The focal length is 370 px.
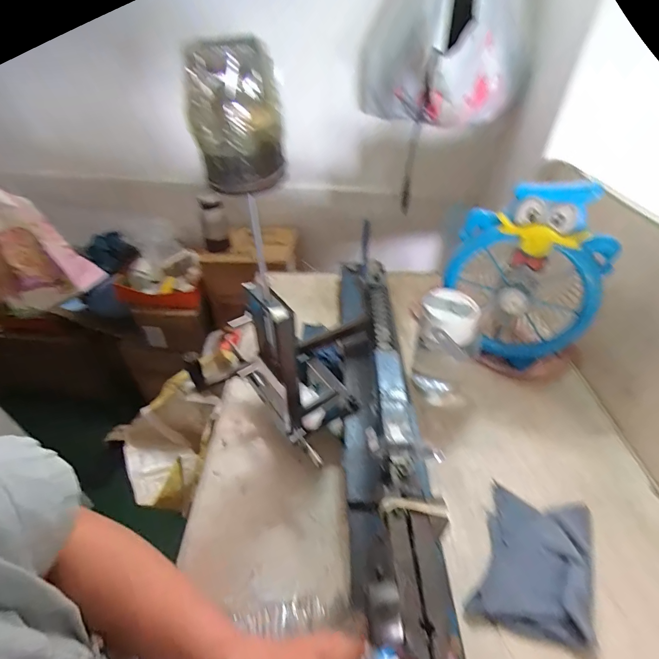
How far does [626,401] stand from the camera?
54.1 centimetres

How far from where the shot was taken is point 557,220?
0.51 metres

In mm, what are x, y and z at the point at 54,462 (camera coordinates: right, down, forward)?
(-205, 99, 276)

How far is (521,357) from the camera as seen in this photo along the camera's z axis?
636mm

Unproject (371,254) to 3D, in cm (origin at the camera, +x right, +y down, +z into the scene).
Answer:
(14.8, -26.5, 131.1)

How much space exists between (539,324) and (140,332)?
1.15 m

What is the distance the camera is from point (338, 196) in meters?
1.23

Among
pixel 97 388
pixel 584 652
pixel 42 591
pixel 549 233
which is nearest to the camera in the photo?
pixel 42 591

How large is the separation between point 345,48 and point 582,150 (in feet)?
1.76

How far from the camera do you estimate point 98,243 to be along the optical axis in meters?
1.35

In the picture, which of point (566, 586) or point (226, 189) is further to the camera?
point (566, 586)

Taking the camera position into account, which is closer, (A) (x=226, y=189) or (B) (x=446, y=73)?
(A) (x=226, y=189)

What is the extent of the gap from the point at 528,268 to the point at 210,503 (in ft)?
1.88

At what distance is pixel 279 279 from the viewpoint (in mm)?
884

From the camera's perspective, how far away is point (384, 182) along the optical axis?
1.23 metres

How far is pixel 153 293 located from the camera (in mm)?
1159

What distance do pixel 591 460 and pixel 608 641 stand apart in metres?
0.21

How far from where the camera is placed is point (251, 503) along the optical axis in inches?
19.20

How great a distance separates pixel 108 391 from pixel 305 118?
1.17 metres

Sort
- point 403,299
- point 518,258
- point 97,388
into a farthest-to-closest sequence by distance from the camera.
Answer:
point 97,388, point 403,299, point 518,258

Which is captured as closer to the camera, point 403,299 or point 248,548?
point 248,548

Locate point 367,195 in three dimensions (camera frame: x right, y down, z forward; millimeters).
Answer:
(129, -456, 1265)

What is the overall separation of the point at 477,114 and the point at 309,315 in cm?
56.2
